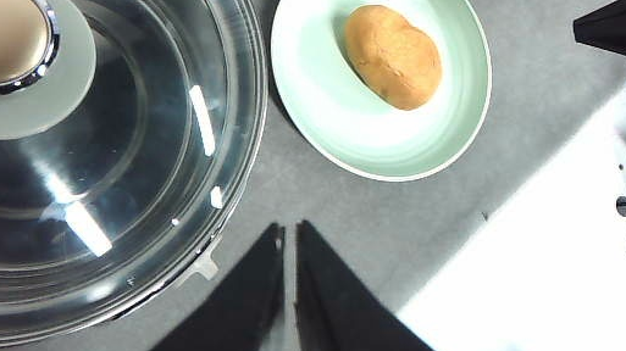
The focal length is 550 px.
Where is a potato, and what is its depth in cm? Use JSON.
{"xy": [394, 55], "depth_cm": 44.4}
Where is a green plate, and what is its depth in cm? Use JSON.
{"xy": [381, 141], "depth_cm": 47.1}
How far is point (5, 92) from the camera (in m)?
0.205
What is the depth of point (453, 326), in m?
0.457
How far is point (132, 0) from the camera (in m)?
0.372
